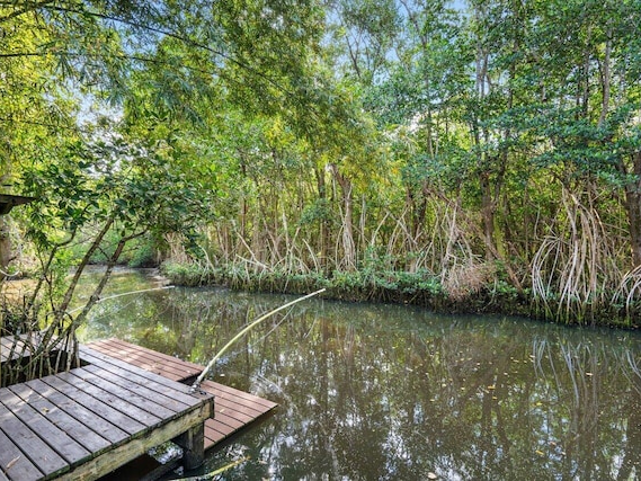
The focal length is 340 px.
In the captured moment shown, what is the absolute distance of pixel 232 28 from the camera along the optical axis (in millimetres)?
3190

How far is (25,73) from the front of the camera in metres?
3.41

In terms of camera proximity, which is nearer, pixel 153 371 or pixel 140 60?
pixel 140 60

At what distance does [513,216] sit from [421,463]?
640 cm

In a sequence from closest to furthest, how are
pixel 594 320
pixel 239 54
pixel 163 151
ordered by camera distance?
pixel 163 151
pixel 239 54
pixel 594 320

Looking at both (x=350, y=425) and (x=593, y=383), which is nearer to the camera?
(x=350, y=425)

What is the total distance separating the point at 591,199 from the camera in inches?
222

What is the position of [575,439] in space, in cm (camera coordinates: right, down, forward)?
(191, 150, 259)

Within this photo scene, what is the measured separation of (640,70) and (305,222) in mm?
6557

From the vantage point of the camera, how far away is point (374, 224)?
9.17 m

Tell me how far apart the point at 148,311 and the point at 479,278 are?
6.74 metres

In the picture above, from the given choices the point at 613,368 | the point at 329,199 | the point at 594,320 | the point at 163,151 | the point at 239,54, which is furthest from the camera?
the point at 329,199

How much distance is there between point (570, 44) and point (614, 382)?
463 centimetres

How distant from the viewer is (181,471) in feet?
7.09

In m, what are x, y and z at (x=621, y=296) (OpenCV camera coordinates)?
(4.57, 0.86, 5.27)

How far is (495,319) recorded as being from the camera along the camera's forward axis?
606cm

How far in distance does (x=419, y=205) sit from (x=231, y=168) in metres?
4.42

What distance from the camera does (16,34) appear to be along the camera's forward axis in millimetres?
3096

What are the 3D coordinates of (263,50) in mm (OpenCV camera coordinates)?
(-581, -1908, 3346)

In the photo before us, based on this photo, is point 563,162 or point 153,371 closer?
point 153,371

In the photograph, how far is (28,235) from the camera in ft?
7.92

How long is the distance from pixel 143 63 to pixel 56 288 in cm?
258

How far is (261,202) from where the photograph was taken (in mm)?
10149
